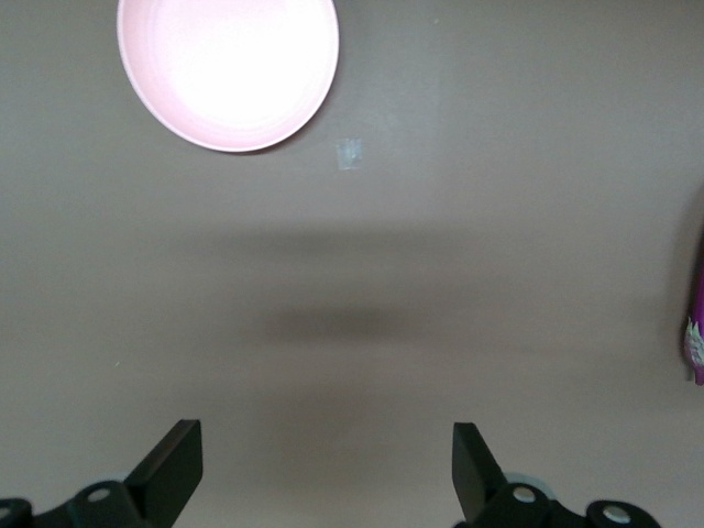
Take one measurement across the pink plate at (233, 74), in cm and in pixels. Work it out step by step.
True span: about 18.9 cm
Edges: (128, 75), (333, 75)
Span in pixels = 333 - 128 = 205 px
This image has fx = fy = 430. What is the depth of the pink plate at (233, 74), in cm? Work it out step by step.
Distance = focal length * true span / span in pixels = 430 * 18.9 / 205 = 39.6 cm
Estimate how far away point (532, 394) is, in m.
0.501
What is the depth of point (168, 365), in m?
0.480
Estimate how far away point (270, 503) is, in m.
0.524
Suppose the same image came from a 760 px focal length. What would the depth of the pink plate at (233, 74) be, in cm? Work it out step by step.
Distance = focal length * true span / span in pixels = 760 * 18.9 / 205 = 70.1 cm
